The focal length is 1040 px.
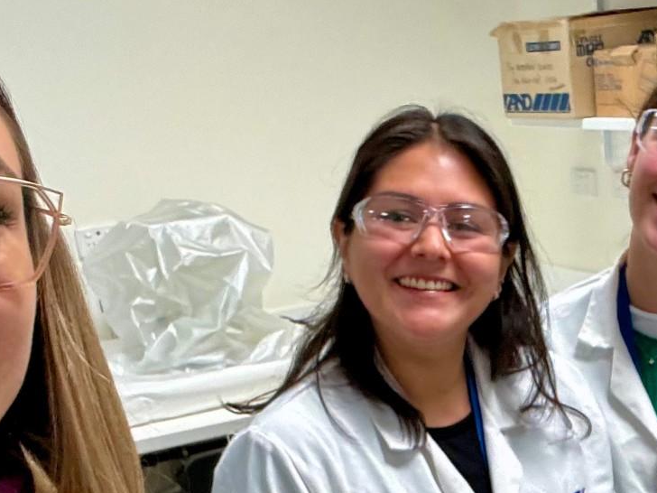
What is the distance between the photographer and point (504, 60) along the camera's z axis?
3096 millimetres

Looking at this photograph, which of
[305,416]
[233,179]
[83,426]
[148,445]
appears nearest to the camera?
[83,426]

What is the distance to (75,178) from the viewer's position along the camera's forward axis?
128 inches

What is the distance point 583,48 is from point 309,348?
1.74 metres

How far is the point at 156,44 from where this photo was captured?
3307 mm

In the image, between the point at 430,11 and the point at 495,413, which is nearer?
the point at 495,413

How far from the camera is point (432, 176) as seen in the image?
4.28 feet

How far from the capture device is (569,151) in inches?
142

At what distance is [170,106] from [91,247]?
54 cm

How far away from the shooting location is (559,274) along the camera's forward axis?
144 inches

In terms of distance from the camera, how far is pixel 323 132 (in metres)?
3.55

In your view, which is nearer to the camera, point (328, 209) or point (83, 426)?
point (83, 426)

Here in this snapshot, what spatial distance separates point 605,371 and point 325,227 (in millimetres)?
2116

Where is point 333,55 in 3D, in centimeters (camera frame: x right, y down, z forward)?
(3, -63, 353)

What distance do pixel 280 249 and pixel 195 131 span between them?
47 centimetres

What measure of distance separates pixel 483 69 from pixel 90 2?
4.44 feet

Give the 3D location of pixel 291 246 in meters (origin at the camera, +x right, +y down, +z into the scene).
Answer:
(-0.11, 0.00, 3.56)

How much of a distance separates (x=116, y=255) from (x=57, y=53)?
679 millimetres

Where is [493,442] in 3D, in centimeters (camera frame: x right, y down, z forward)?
(21, 25, 131)

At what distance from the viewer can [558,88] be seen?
2885 millimetres

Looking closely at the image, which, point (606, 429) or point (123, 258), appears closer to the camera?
point (606, 429)

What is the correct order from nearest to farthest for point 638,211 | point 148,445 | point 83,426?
point 83,426, point 638,211, point 148,445

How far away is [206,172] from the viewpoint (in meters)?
3.41
